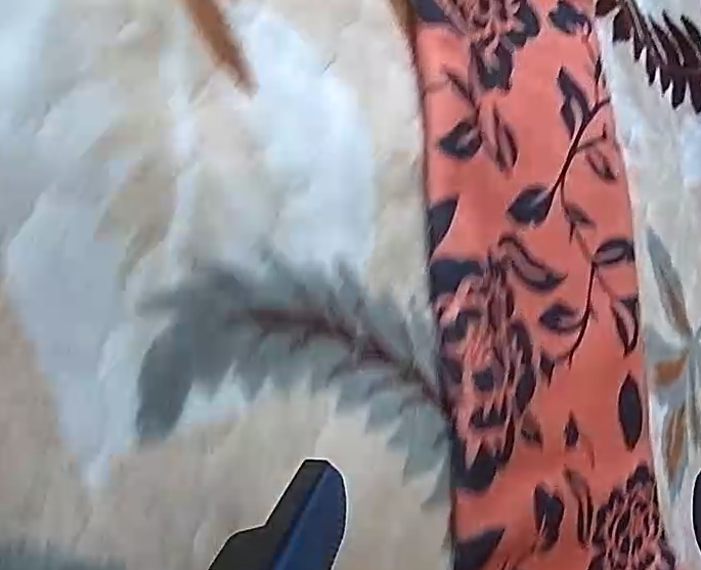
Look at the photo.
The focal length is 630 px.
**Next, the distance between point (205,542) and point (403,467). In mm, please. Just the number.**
64

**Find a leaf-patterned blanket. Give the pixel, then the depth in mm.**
(36,175), 106 millimetres

